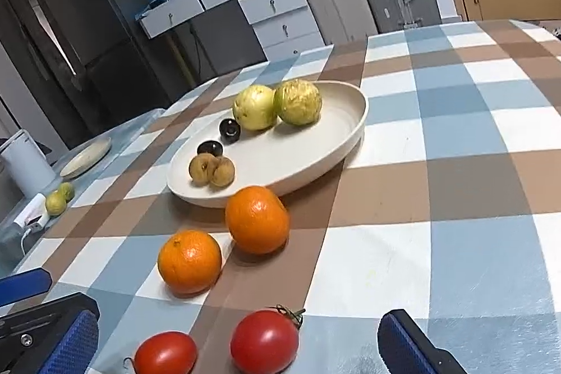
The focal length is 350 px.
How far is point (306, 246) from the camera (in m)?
0.212
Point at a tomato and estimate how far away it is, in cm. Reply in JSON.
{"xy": [266, 337], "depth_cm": 14.4}
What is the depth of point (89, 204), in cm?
44.9
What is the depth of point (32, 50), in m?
2.263
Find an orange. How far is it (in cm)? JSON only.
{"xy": [256, 218], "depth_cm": 20.1}
